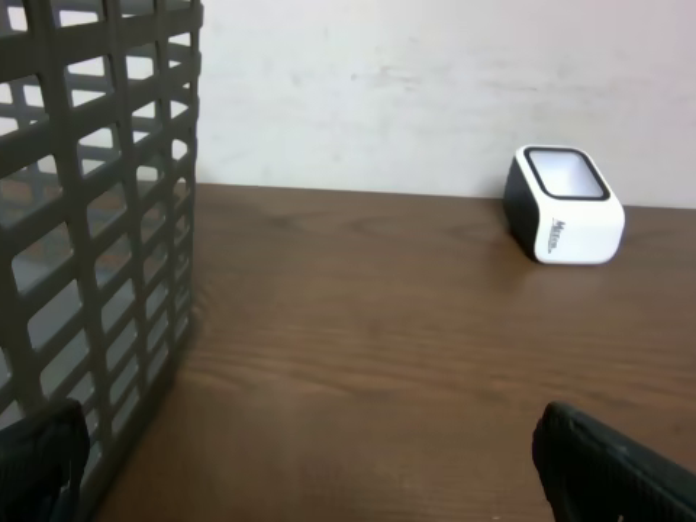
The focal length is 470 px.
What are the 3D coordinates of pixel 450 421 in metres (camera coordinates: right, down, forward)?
(0.065, 0.103, 0.308)

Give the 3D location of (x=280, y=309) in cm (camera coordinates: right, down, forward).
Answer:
(-5.6, 4.0, 38.7)

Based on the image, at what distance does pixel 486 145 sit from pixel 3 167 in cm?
54.9

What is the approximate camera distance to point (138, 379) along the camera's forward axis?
0.787 feet

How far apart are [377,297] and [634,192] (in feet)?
1.38

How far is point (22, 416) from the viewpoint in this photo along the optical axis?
0.467ft

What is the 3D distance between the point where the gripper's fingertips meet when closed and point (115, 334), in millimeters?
139

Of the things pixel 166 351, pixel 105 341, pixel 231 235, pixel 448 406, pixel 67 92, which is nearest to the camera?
pixel 67 92

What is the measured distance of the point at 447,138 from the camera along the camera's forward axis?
578mm

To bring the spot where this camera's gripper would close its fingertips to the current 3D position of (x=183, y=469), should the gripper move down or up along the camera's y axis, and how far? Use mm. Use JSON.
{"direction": "down", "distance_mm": 83}

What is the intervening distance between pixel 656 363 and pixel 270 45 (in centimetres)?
47.2

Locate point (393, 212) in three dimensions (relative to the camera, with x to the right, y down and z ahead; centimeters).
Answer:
(5.3, -5.8, 56.7)

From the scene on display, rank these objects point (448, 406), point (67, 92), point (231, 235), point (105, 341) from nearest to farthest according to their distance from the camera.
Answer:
1. point (67, 92)
2. point (105, 341)
3. point (448, 406)
4. point (231, 235)

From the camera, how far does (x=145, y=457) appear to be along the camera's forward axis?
25.8 centimetres

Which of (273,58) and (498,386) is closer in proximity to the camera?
(498,386)

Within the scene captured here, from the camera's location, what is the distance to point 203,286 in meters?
0.40

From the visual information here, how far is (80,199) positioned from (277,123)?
434mm

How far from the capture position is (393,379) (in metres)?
0.34

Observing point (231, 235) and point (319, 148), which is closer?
point (231, 235)

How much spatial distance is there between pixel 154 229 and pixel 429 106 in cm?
41.8

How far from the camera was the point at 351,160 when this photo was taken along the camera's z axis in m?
0.59

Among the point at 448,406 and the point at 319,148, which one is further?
the point at 319,148

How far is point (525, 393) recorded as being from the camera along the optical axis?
0.34 meters

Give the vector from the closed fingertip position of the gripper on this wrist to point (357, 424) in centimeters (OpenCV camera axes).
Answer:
(1.5, 6.9, 20.3)

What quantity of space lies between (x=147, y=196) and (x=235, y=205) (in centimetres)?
34.7

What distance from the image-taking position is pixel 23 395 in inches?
5.43

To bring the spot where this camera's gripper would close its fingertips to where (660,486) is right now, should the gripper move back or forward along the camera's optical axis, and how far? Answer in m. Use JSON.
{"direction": "back", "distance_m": 0.029}
